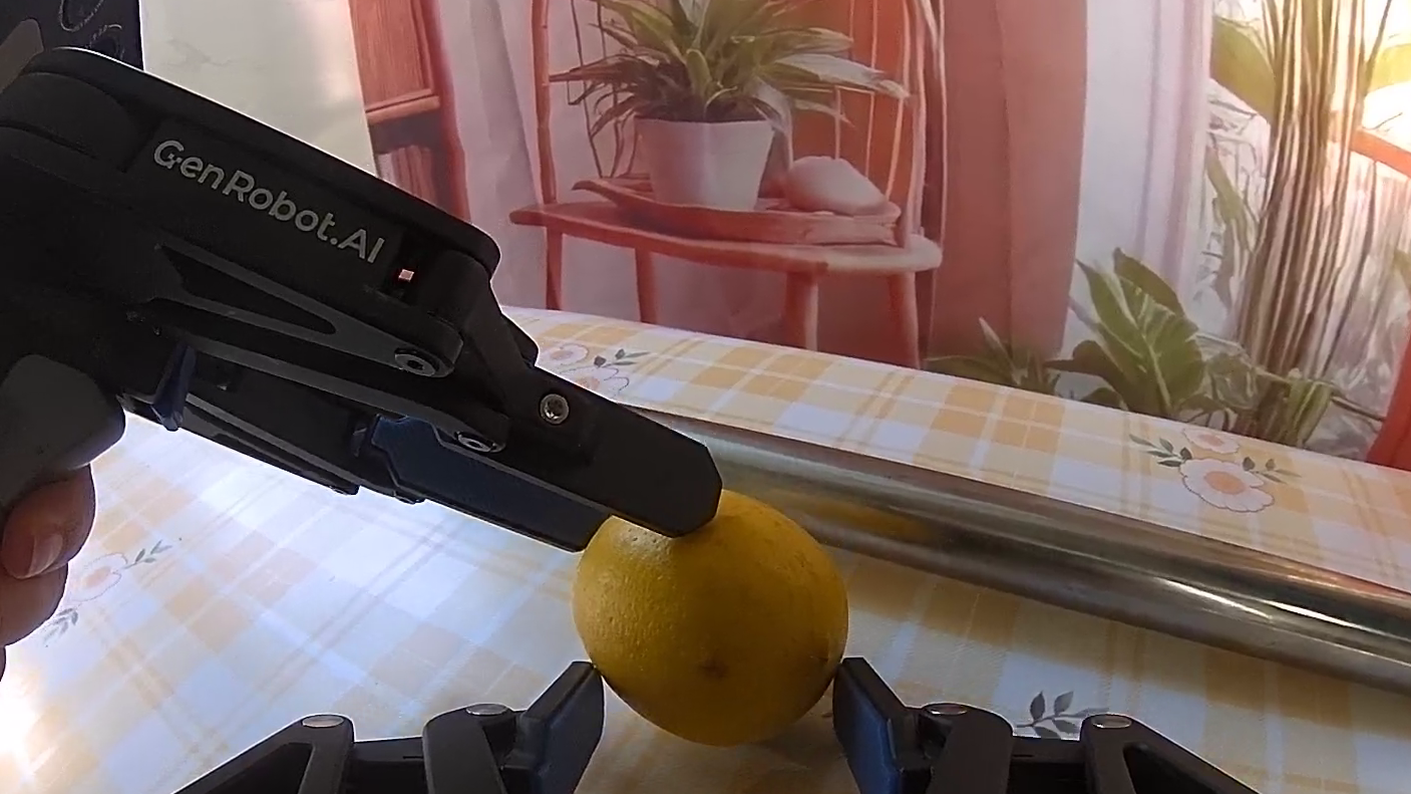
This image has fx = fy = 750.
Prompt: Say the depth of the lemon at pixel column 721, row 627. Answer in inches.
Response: 4.8 inches

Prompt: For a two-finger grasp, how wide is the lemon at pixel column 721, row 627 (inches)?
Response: 1.9 inches

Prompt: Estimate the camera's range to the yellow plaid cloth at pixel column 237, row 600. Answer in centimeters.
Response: 21.9 centimeters

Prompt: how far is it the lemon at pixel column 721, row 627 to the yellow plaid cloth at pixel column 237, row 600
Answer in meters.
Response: 0.193 meters

